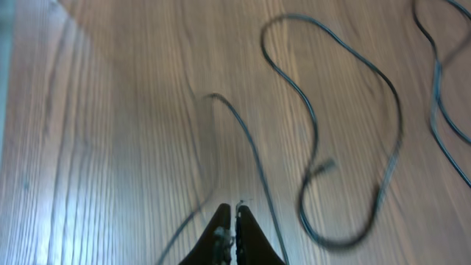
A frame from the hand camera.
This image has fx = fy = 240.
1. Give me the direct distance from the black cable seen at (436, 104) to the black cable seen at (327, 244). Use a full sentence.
The black cable seen at (436, 104) and the black cable seen at (327, 244) are 298 mm apart.
